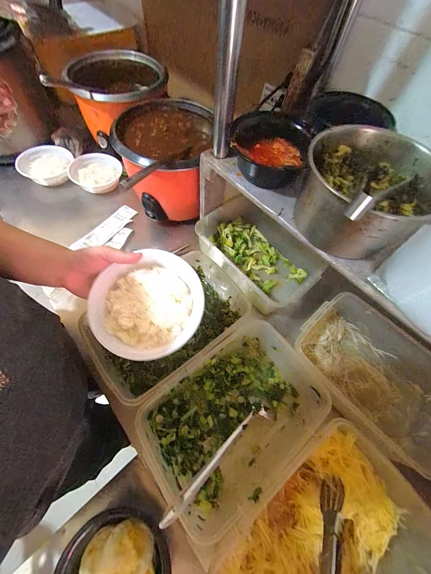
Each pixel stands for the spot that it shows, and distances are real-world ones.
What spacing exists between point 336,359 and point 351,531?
0.293 metres

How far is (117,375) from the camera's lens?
448mm

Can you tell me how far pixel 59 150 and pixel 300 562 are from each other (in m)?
1.183

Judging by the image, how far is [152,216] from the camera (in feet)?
2.200

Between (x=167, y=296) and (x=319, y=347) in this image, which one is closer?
(x=167, y=296)

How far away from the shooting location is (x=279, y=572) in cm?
34.2

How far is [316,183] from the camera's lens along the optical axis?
0.310 meters

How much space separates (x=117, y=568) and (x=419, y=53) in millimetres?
990

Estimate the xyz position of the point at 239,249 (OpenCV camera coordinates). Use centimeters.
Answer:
(7.2, -11.3, 66.6)

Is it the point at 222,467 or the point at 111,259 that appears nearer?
the point at 111,259

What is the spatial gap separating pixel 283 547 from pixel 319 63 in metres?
0.965

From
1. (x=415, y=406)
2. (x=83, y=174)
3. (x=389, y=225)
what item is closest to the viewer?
(x=389, y=225)

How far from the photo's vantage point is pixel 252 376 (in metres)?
0.501

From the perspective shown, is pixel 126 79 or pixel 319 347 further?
pixel 126 79

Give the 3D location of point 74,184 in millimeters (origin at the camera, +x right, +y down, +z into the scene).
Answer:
(-459, -334, 725)

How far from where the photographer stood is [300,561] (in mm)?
354

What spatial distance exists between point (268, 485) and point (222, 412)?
14.9cm

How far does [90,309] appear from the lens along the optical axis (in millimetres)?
328

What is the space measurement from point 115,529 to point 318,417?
1.316 feet

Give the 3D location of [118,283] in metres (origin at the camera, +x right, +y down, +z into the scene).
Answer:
(-0.157, -0.005, 0.363)

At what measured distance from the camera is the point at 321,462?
1.332 feet

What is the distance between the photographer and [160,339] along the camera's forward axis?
1.106ft

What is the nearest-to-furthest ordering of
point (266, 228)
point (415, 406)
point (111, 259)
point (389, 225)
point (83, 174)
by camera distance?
point (389, 225), point (111, 259), point (415, 406), point (266, 228), point (83, 174)
